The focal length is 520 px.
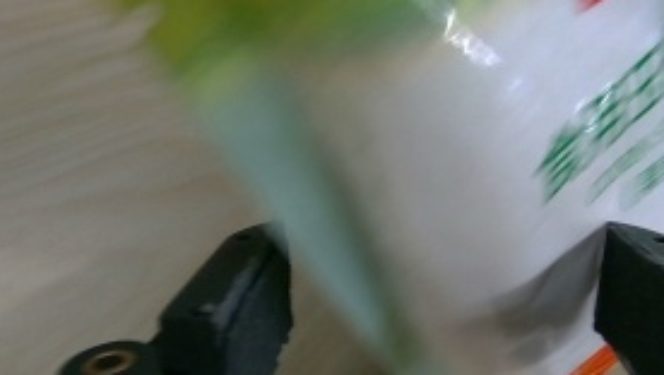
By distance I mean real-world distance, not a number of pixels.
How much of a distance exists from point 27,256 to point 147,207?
0.034 metres

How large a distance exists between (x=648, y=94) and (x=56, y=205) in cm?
14.6

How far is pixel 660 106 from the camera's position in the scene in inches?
3.98

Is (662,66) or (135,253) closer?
(662,66)

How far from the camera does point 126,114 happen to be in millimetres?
179

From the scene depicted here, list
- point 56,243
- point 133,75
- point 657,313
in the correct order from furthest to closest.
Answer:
point 133,75, point 56,243, point 657,313

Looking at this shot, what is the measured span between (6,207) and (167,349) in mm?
95

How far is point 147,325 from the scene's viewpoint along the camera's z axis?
141mm

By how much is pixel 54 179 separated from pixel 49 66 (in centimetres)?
4.2

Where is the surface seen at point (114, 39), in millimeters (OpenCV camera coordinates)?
(-74, -51, 195)

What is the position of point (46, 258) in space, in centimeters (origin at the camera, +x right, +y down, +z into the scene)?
(-7.0, 1.8, 13.9)

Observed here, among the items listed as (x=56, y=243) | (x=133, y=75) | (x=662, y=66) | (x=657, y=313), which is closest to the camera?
(x=657, y=313)

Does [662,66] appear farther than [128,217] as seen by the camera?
No

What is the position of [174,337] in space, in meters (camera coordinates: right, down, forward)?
(-0.020, 0.019, 0.069)

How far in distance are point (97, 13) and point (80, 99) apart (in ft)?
0.141

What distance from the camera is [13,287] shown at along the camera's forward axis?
13.1 cm

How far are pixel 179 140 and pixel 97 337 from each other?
0.074 metres

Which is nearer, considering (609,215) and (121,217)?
(609,215)

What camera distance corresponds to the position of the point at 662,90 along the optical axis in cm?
9.9

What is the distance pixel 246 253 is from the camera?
0.284 ft

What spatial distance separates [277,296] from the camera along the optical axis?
0.090 m

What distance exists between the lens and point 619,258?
8.3cm

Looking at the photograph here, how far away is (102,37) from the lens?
0.635 feet
